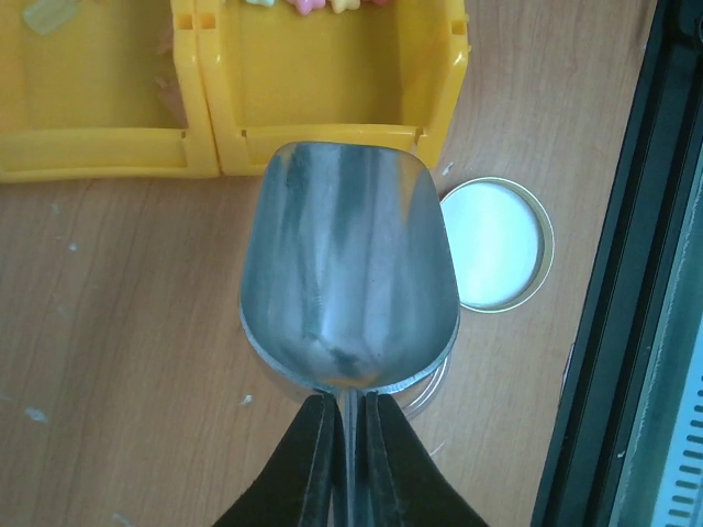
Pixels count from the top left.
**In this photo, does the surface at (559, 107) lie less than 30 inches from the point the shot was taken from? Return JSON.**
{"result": true}

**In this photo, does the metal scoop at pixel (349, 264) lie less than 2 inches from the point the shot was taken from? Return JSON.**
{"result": false}

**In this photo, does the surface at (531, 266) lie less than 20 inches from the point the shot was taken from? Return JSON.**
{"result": true}

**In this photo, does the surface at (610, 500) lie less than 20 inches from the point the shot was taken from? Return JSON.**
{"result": true}

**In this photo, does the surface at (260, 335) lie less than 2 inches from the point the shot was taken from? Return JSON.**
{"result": false}

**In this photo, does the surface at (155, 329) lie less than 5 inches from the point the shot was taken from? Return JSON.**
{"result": false}

